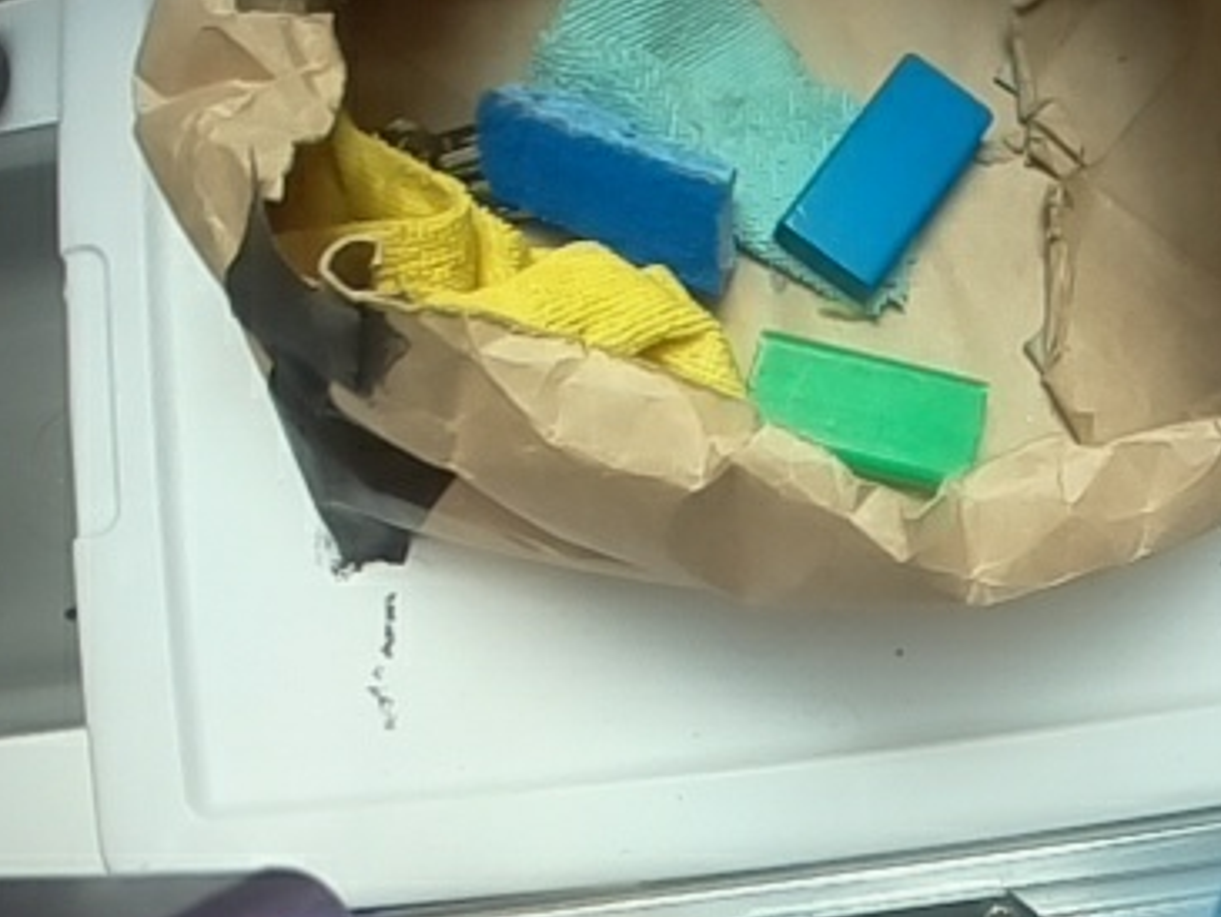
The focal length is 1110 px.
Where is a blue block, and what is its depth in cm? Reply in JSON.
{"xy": [888, 169], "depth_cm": 28.5}
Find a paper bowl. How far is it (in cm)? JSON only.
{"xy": [744, 517], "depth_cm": 18.8}
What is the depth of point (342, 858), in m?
0.286
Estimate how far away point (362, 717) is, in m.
0.290
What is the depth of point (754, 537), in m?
0.191
